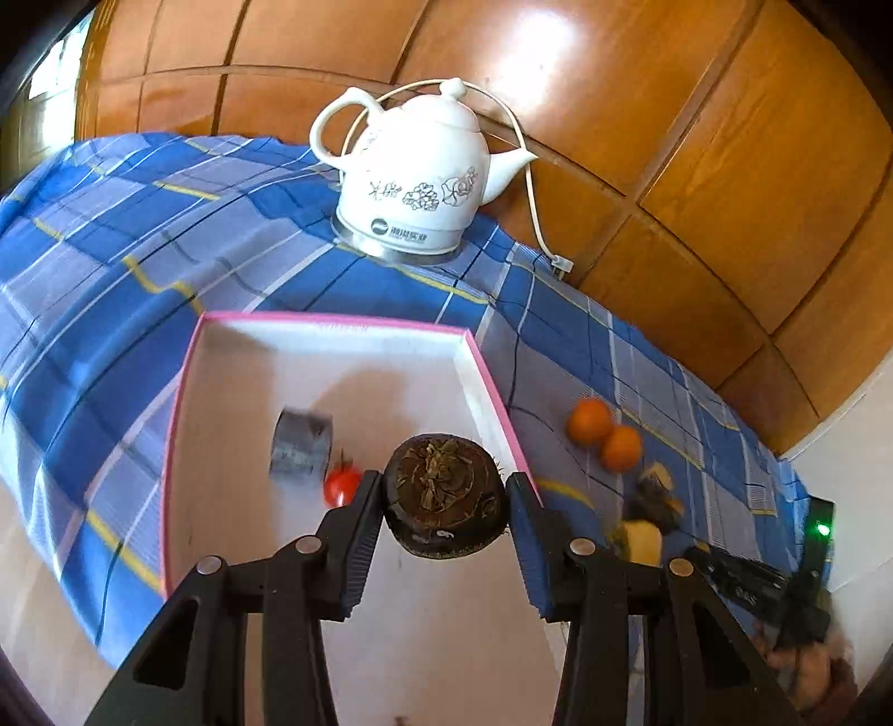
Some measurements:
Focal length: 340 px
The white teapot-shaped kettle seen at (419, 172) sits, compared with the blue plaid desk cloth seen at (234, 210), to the right in the photo.
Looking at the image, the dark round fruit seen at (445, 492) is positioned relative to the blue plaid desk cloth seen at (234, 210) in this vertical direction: down.
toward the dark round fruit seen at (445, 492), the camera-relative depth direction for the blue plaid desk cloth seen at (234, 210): closer
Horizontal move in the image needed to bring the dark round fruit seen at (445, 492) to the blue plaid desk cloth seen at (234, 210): left.
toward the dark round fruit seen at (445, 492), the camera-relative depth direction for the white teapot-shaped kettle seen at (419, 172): closer
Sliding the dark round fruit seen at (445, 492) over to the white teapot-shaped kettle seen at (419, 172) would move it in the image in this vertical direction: up.
